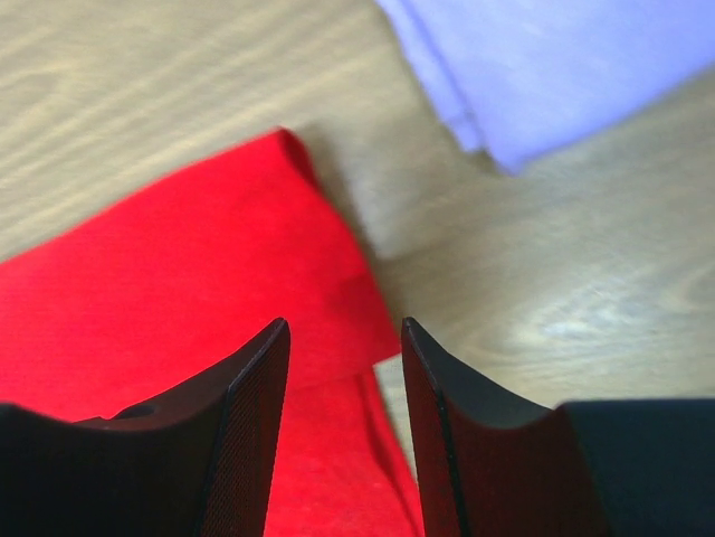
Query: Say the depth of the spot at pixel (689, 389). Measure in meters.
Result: 0.157
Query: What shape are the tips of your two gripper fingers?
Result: Tapered to narrow points
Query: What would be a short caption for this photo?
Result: Gripper above red and blue folded cloth
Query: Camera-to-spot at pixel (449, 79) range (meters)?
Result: 0.129
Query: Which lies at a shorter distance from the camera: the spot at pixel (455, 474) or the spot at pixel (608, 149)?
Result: spot at pixel (455, 474)
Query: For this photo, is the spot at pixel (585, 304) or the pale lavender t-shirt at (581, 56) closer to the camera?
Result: pale lavender t-shirt at (581, 56)
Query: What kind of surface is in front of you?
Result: A wood-grain surface
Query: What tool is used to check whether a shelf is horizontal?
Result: A spirit level
